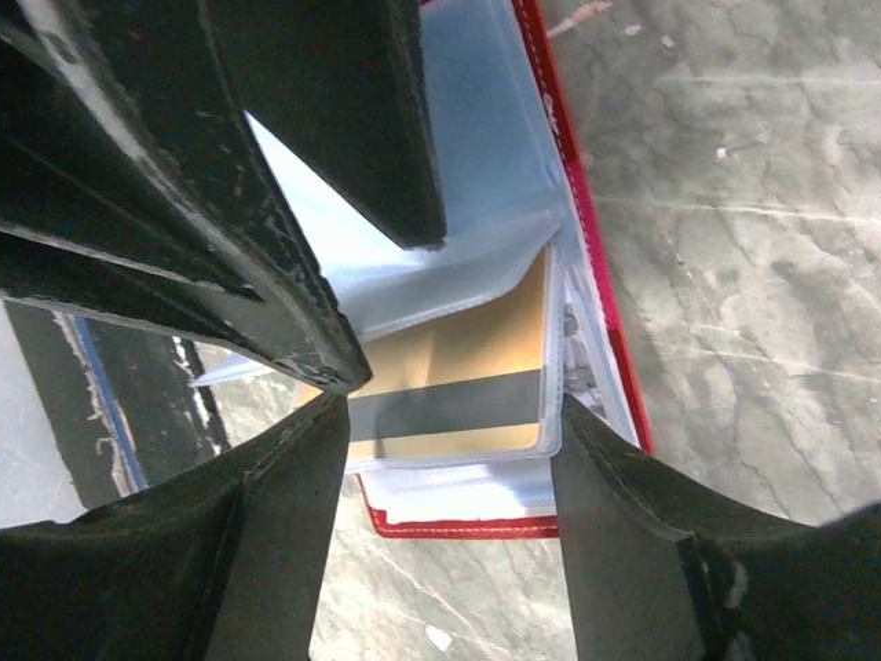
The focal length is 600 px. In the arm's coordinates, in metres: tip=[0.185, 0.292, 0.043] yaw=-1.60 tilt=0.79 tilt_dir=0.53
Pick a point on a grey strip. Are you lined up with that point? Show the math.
Grey strip: pixel (489, 402)
Where the gripper would land, going straight down: (446, 402)
Error right in the picture ≈ 0.014 m
Error up in the picture ≈ 0.004 m
Picture right, in the arm's axes = (cos(yaw), sin(yaw)) = (cos(-1.60), sin(-1.60)) = (-0.029, -1.000)
Picture up, in the arm's axes = (-sin(yaw), cos(yaw)) = (1.000, -0.029)
Move = error right * picture right + error up * picture up = 0.014 * (-0.029, -1.000) + 0.004 * (1.000, -0.029) = (0.004, -0.014) m
Goal = tip + move = (0.185, 0.292) + (0.004, -0.014) = (0.189, 0.278) m
Length of the move = sqrt(0.004^2 + (-0.014)^2) = 0.015 m
Lined up (within 0.02 m)? 0.015 < 0.02, so yes
